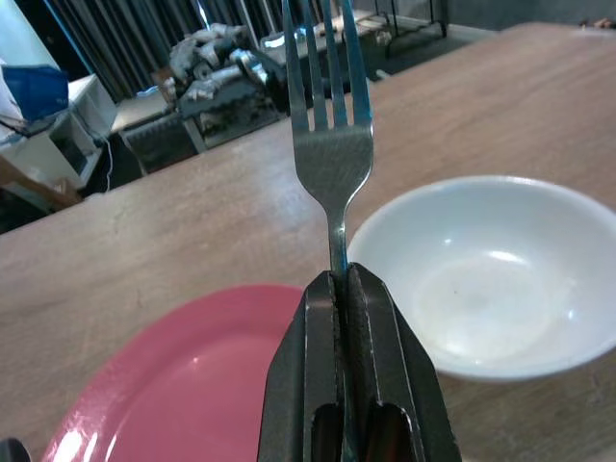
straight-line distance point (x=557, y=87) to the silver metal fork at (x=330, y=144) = 44.6 centimetres
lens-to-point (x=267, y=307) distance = 27.8 centimetres
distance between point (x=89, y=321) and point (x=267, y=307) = 19.0 centimetres
